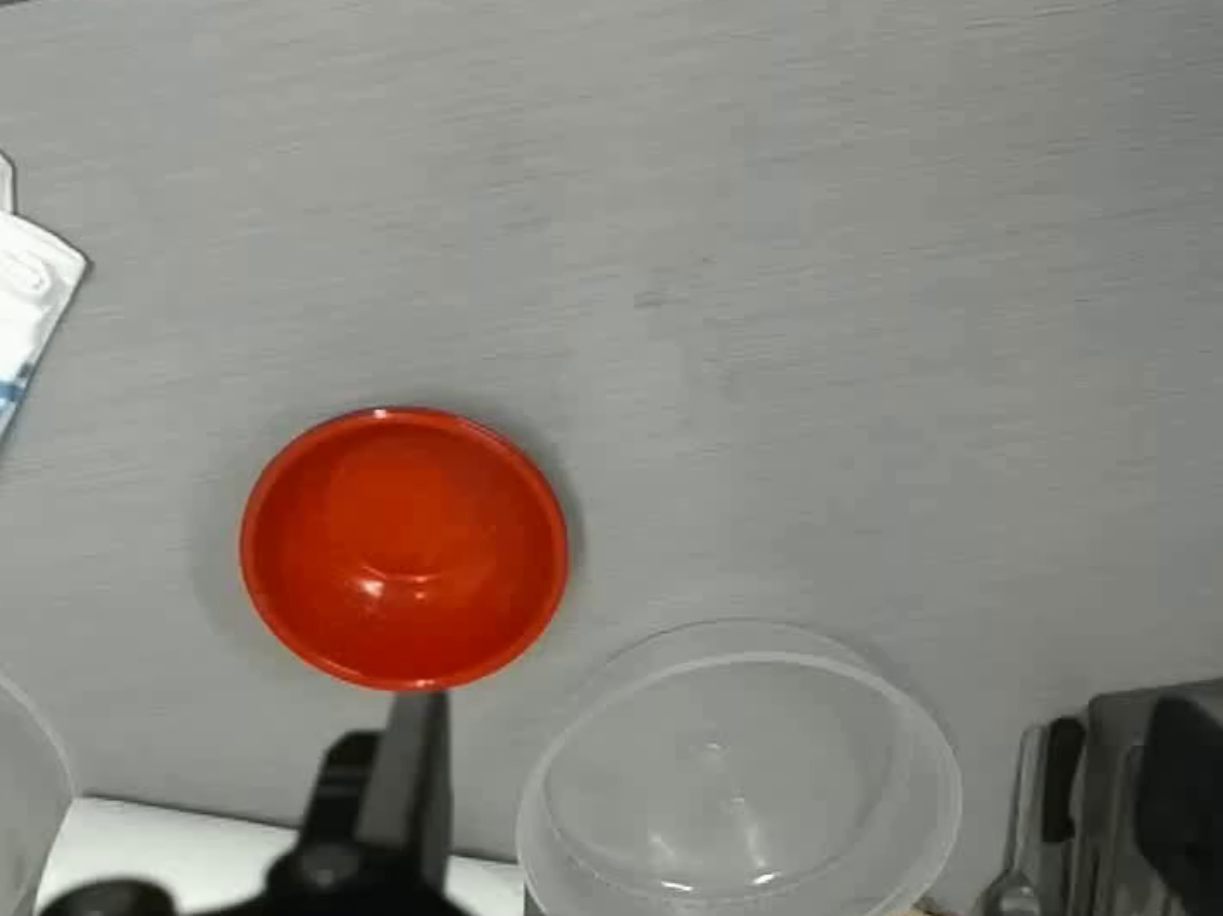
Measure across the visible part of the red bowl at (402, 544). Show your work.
Actual span ≈ 16.6 cm
Opposite edges: (240, 549), (567, 549)
Span in pixels = 567 - 240 = 327 px
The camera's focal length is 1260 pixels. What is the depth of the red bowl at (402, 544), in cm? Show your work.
Distance from the camera = focal length × actual span / span in pixels = 1260 × 16.6 / 327 = 64.0 cm
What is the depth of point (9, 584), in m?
0.70
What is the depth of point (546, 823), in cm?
80.5
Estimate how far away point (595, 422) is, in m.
0.65
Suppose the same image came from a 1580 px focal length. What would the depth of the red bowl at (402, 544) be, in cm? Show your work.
Distance from the camera = focal length × actual span / span in pixels = 1580 × 16.6 / 327 = 80.2 cm
